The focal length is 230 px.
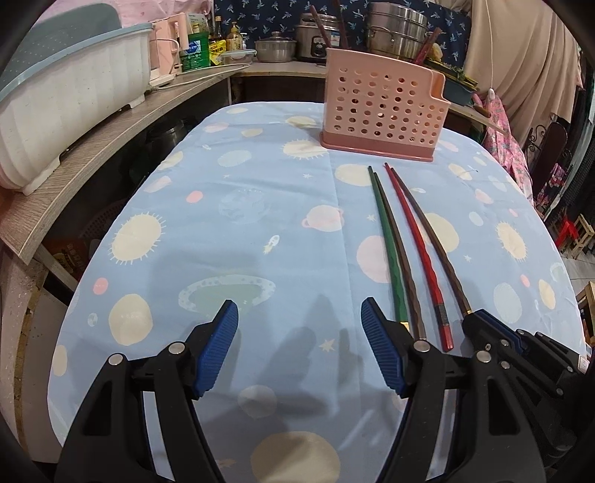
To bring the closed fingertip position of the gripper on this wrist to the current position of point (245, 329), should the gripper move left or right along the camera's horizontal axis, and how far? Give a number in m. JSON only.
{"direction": "left", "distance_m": 0.036}

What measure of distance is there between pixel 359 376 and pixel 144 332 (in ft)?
0.521

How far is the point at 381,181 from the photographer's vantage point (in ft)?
0.844

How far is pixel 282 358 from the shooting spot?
0.443ft

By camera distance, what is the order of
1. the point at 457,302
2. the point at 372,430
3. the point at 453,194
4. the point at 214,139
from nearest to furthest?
1. the point at 372,430
2. the point at 457,302
3. the point at 453,194
4. the point at 214,139

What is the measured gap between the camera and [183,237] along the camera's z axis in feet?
0.644

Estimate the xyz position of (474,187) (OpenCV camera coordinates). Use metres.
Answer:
(0.275, -0.084, 0.272)

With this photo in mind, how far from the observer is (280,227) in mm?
206

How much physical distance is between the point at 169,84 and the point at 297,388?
0.729 metres

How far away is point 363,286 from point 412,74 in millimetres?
267

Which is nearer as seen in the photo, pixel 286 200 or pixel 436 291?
pixel 436 291

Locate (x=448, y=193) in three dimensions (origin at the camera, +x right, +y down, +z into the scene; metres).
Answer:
(0.201, -0.063, 0.253)

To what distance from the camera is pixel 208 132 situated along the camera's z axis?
34.3 centimetres

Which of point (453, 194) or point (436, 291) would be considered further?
point (453, 194)

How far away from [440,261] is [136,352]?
27.0cm

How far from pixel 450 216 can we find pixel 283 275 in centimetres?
20.6

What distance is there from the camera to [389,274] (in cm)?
17.7

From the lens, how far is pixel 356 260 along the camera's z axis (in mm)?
186

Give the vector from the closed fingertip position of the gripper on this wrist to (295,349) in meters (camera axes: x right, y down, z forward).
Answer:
(-0.001, 0.037, 0.009)

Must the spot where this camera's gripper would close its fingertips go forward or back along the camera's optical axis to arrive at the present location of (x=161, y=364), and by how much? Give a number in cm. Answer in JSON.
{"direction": "back", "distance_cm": 6.9}

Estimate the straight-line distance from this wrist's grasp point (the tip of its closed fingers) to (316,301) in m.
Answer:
0.036

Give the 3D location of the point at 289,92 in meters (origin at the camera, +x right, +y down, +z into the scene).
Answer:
(-0.034, -0.572, 0.749)

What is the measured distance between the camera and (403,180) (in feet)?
0.860

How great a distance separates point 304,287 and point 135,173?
0.658 meters

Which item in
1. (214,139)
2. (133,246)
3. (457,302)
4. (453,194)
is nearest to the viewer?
(457,302)

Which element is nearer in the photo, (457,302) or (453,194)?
(457,302)

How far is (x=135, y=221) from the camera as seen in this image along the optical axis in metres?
0.207
